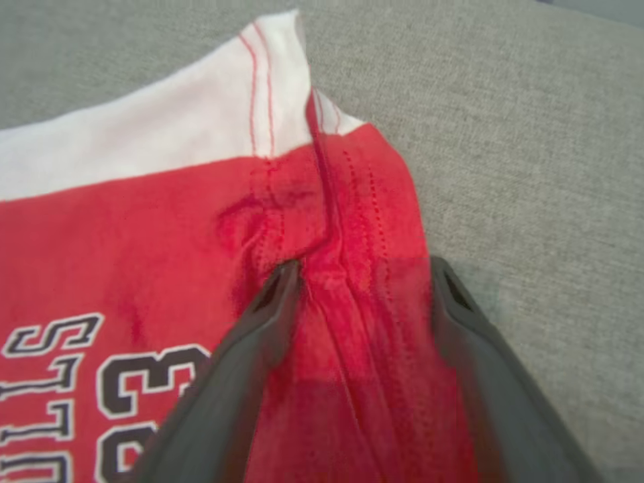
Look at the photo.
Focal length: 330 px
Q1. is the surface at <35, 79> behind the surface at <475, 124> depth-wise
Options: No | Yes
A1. Yes

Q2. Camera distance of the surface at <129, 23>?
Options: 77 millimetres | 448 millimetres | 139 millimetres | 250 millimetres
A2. 139 millimetres

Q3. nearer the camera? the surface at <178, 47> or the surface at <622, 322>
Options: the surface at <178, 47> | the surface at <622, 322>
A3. the surface at <622, 322>

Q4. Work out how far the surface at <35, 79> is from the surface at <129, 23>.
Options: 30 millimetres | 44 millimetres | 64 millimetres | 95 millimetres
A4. 44 millimetres

